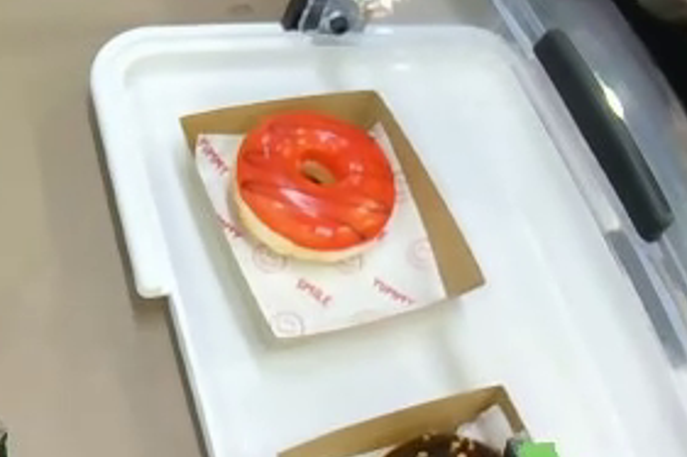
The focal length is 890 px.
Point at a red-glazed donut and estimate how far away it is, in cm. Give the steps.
Pixel: (311, 179)
Edges: (235, 168), (394, 204)
Apparent size = √((394 - 235)² + (204 - 168)²) = 163 px
True size ≈ 8.9 cm
Distance from the camera = focal length × true size / apparent size = 890 × 8.9 / 163 = 48.6 cm
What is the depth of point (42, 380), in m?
0.41
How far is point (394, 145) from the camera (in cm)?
51.5
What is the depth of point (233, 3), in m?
0.60
